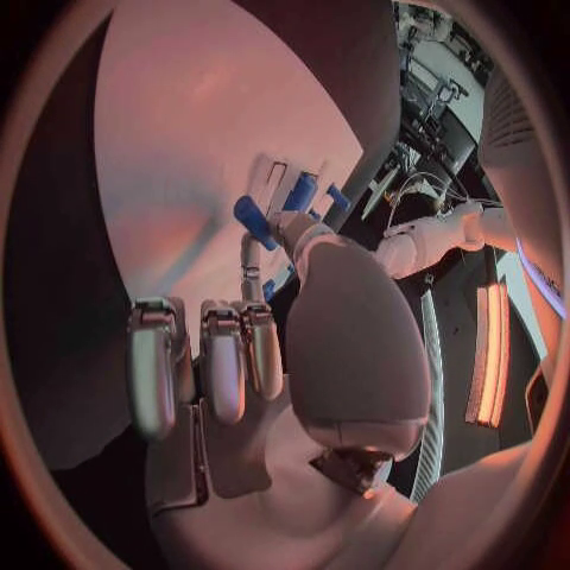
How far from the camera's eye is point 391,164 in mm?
1169

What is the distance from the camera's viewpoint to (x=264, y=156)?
0.113m

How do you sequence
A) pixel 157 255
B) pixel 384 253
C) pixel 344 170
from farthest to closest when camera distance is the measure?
pixel 384 253, pixel 344 170, pixel 157 255

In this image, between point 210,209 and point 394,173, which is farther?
point 394,173

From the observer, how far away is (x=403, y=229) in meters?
0.350

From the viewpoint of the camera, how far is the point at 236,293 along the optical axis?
0.255 metres

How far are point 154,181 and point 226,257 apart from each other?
10.7 cm

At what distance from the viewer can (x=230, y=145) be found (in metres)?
0.087

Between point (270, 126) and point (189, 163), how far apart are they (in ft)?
0.206

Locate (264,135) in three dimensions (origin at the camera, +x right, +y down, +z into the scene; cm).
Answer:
(-1.3, -8.9, 9.9)

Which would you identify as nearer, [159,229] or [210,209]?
[159,229]

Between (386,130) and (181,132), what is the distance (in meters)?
0.468

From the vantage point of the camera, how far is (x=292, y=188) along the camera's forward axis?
146mm

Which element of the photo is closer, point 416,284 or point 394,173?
point 394,173

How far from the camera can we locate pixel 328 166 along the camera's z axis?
0.202 metres

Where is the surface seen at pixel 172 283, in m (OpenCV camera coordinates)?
(-0.097, -0.001, 0.125)

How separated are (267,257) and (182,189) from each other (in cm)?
18.3

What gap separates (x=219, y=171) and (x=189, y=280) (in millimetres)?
90

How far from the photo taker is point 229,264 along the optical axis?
0.604ft

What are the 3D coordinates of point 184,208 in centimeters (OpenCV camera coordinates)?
(-6.5, -4.1, 9.1)

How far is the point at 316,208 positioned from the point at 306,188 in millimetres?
136

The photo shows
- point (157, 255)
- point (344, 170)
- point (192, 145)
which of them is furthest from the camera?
point (344, 170)

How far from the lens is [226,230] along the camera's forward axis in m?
0.141
